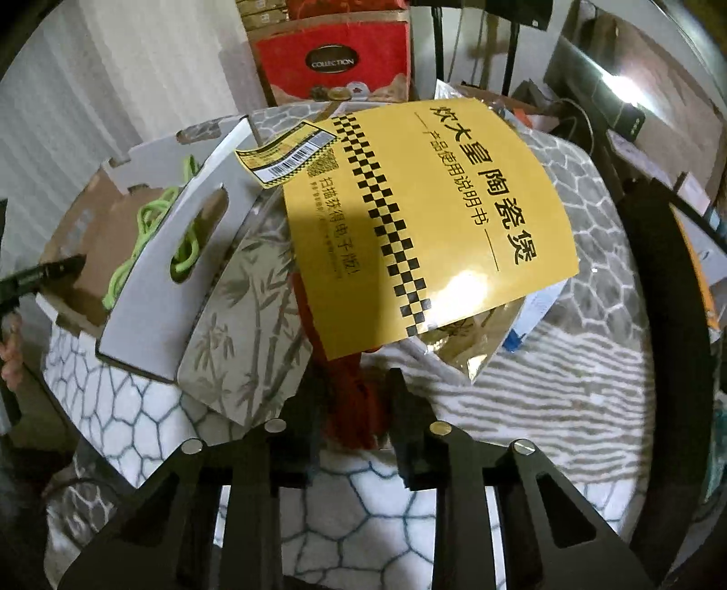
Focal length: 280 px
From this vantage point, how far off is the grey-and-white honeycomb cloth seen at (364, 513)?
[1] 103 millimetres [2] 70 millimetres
[1] 103 millimetres
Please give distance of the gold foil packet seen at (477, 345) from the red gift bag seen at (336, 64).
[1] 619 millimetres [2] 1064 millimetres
[1] 619 millimetres
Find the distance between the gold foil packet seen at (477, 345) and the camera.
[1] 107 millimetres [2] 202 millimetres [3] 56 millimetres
[1] 107 millimetres
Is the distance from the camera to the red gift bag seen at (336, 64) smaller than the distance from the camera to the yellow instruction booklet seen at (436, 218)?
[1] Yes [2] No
[2] No
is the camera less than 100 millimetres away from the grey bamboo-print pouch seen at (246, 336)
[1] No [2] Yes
[1] No
